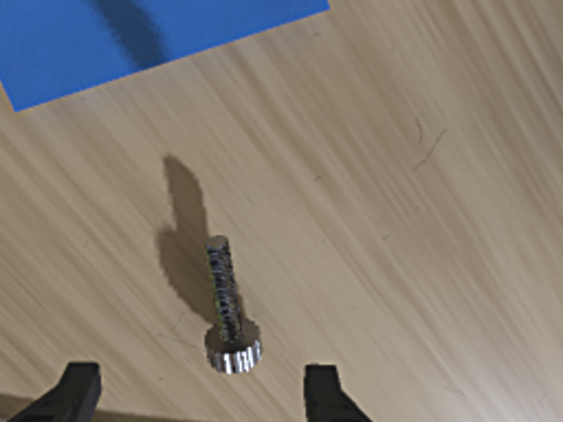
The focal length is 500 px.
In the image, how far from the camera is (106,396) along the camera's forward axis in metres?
0.148

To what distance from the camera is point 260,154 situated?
118 mm

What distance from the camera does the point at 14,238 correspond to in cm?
12.5

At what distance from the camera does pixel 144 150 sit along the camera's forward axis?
0.381 ft

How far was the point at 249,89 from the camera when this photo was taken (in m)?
0.111

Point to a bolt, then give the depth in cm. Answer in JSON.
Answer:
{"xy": [232, 337], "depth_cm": 12.7}

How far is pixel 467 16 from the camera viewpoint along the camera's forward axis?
106 millimetres

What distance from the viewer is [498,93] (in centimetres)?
11.3

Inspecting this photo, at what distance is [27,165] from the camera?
117mm
